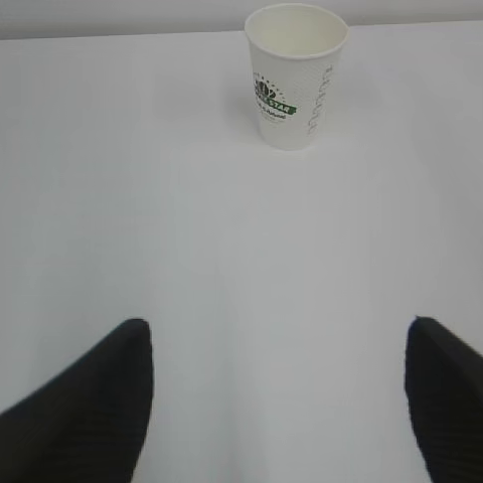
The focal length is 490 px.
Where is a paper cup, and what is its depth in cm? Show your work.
Position in the image: (296, 75)
Endpoints: (251, 63), (331, 87)
Size in the image = √((331 − 251)² + (87 − 63)²) = 84 px
Physical size ≈ 7.7 cm
Distance from the camera = focal length × physical size ÷ size in the image = 490 × 7.7 ÷ 84 = 44.9 cm
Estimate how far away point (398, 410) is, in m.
0.35
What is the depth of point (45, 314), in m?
0.38
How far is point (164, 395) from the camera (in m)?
0.35
